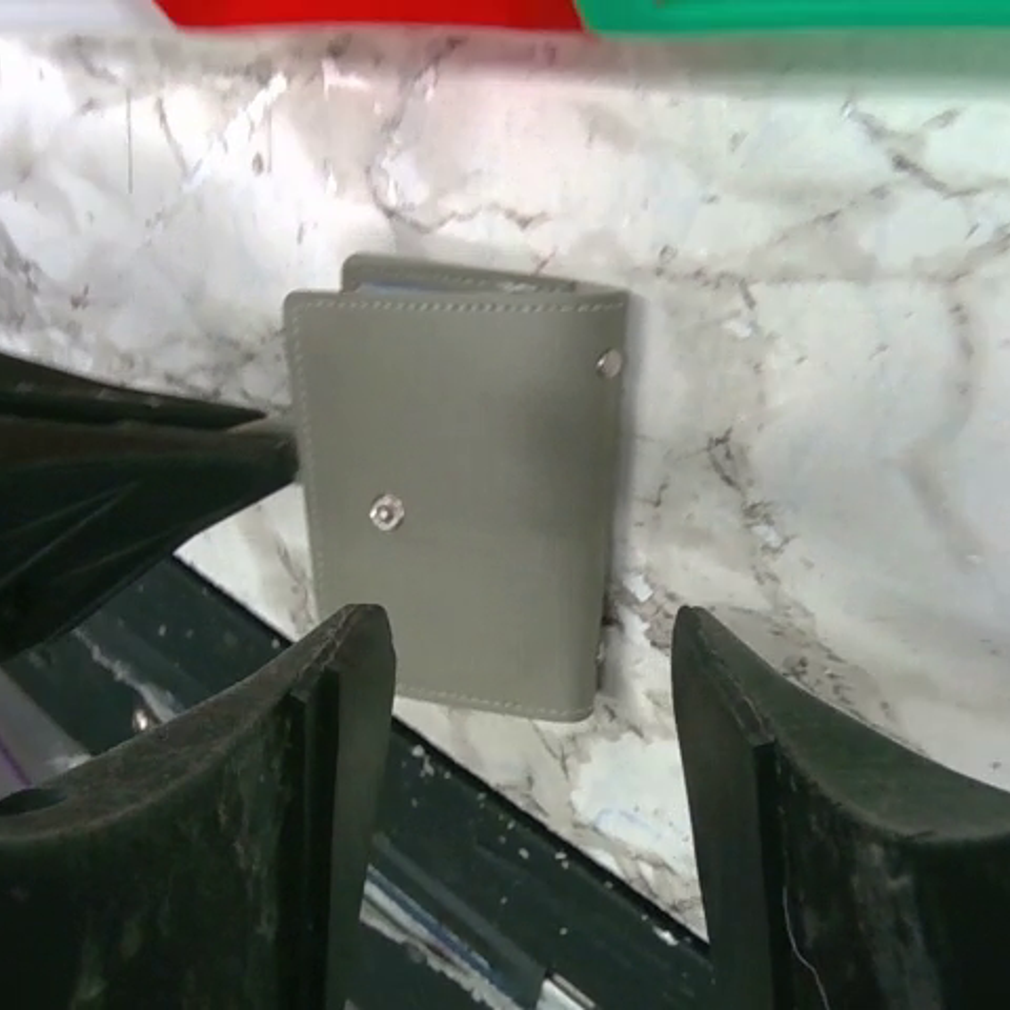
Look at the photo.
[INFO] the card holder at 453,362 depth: 20 cm
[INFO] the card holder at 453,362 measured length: 11 cm
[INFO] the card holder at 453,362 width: 8 cm
